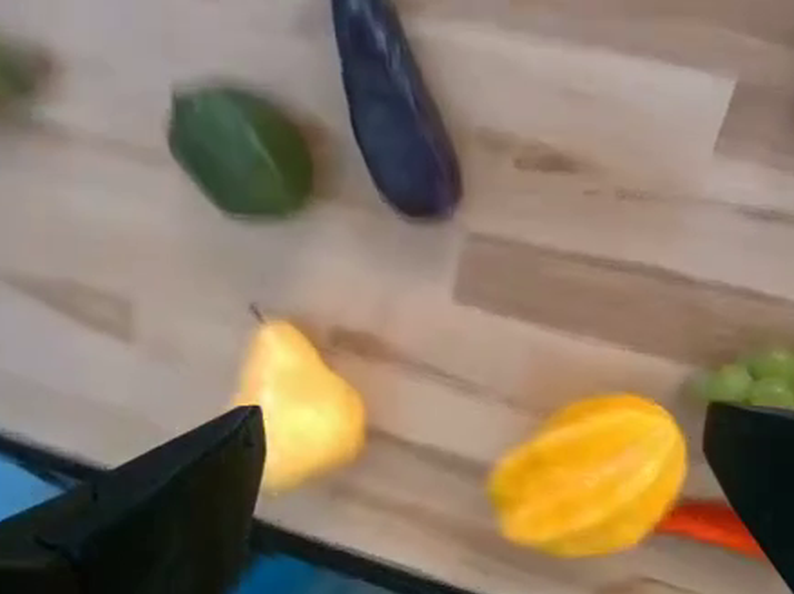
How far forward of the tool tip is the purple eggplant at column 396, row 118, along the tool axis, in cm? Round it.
18 cm or so.
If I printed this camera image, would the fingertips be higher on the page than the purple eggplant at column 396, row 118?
No.
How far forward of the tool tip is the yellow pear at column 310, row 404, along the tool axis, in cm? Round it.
17 cm or so.
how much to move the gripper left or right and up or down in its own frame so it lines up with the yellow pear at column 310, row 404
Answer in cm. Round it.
It's 7 cm left and 8 cm down.
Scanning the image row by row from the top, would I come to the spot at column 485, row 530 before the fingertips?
No.
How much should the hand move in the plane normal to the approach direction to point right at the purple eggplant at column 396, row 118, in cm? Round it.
Move 3 cm left and 5 cm up.
